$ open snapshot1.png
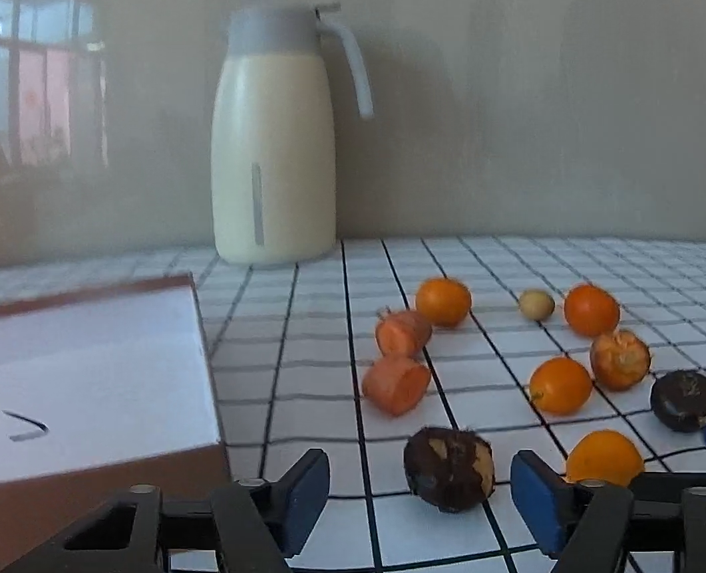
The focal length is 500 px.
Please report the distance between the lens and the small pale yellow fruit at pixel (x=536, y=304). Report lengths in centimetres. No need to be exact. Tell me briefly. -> Close to 35 cm.
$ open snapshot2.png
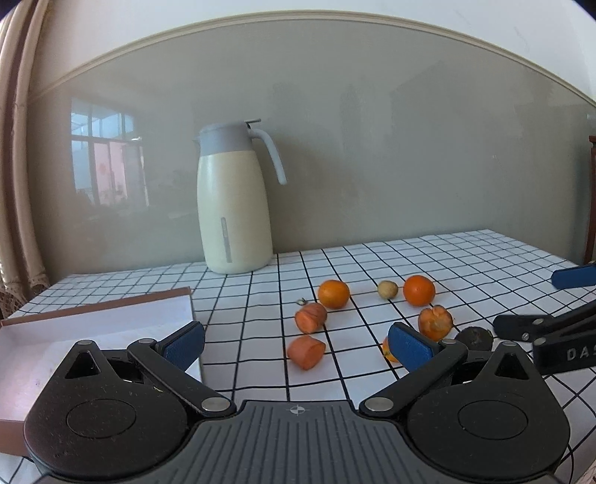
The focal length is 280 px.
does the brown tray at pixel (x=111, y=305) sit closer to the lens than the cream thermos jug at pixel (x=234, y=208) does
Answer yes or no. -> yes
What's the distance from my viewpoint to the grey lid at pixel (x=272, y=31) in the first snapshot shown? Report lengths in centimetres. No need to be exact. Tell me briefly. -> 44 cm, roughly.
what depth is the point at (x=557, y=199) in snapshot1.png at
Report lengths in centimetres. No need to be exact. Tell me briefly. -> 62 cm from the camera.
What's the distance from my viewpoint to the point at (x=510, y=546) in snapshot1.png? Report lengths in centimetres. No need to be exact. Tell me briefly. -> Depth: 16 cm.
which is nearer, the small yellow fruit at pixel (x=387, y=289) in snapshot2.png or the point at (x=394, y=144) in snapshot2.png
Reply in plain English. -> The small yellow fruit at pixel (x=387, y=289) in snapshot2.png, I think.
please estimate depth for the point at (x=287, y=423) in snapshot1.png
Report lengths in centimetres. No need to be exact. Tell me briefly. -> 25 cm, roughly.
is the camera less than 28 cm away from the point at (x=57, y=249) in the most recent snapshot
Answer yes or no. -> no
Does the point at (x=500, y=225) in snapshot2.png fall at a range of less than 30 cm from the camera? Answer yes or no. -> no
